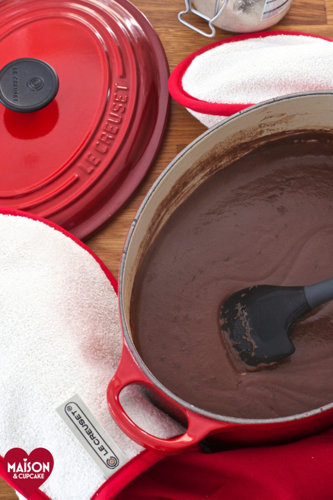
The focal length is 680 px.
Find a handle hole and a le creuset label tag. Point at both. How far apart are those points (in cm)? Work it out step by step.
Handle hole: pixel (148, 412), depth ~ 61.5 cm
Le creuset label tag: pixel (92, 436), depth ~ 60.8 cm
Gap in the image plane ~ 5.4 cm
Depth gap = 61.5 - 60.8 = 0.7 cm
Total distance = sqrt(gap in the image plane**2 + depth gap**2) = sqrt(5.4**2 + 0.7**2) = 5.4 cm
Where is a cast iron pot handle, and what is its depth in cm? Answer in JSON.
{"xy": [139, 434], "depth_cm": 53.6}
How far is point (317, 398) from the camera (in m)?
0.602
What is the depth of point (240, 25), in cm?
71.4
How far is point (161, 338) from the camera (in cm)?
62.4
